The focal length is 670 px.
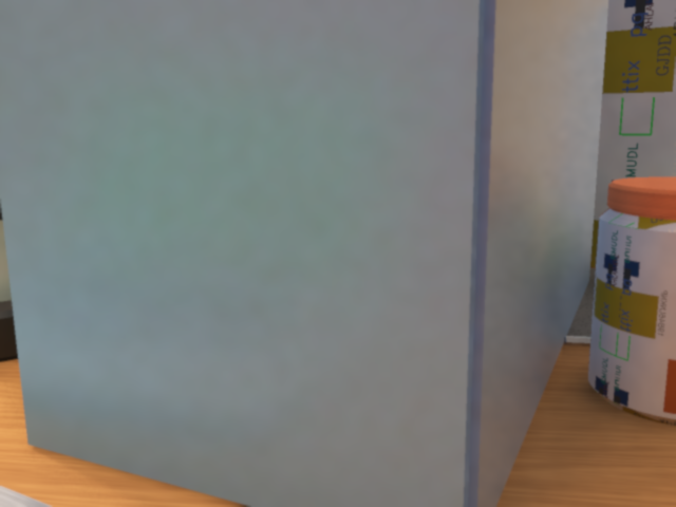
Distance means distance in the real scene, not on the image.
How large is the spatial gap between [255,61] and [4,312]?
0.991 ft

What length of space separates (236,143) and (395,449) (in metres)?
0.127

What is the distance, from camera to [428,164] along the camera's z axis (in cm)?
21.8

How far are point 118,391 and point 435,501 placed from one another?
14.8 cm

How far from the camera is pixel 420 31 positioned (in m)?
0.210

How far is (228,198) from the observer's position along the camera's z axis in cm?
25.3

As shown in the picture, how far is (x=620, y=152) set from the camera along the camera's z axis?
0.670 meters

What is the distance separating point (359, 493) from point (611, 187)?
0.721ft

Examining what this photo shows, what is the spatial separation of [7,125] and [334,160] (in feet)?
0.527

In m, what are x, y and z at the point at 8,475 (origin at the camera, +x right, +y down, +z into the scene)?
(-0.151, 0.102, 0.306)

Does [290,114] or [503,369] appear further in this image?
[503,369]

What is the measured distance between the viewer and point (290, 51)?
0.231m

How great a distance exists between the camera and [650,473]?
302 millimetres

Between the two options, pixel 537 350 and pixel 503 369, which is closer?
pixel 503 369

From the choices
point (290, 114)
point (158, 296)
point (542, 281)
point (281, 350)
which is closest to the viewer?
point (290, 114)

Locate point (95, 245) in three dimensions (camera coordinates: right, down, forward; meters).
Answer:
(-0.104, -0.003, 0.287)

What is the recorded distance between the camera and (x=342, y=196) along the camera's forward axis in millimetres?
233

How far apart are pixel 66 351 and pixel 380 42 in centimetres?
20.1

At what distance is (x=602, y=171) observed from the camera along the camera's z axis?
26.91 inches

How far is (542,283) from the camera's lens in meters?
0.349

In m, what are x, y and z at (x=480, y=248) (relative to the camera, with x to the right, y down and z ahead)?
(0.047, -0.002, 0.222)

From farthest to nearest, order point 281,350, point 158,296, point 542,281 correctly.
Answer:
point 542,281 > point 158,296 > point 281,350

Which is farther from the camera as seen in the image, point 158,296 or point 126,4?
point 158,296
